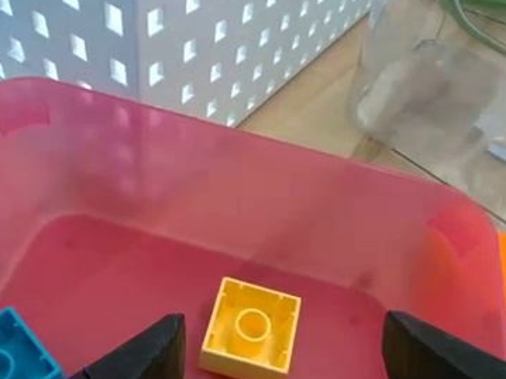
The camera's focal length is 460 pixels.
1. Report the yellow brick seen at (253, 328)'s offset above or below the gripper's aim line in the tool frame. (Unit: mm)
down: 32 millimetres
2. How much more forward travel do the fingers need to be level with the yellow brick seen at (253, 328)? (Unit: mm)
57 millimetres
